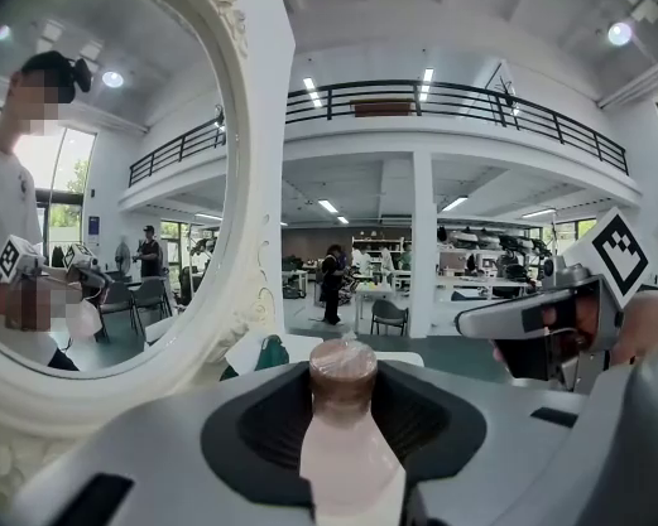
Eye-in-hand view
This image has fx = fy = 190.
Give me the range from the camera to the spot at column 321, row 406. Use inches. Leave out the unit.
4
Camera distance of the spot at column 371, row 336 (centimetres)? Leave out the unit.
240
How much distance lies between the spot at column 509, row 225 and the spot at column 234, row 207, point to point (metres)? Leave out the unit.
3.16
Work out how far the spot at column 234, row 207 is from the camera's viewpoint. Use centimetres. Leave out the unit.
34
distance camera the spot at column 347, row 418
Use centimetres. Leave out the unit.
9
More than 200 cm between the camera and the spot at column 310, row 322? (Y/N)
Y
